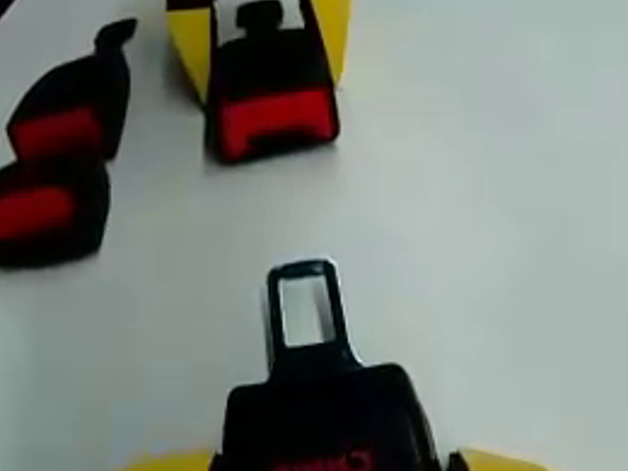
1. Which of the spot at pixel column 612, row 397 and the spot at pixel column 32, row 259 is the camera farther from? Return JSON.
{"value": "spot at pixel column 32, row 259"}
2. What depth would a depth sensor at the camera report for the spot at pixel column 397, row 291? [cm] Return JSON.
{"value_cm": 17.0}
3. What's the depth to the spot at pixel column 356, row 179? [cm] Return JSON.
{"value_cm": 20.7}
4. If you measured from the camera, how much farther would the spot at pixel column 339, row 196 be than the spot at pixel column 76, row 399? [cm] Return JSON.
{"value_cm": 5.1}
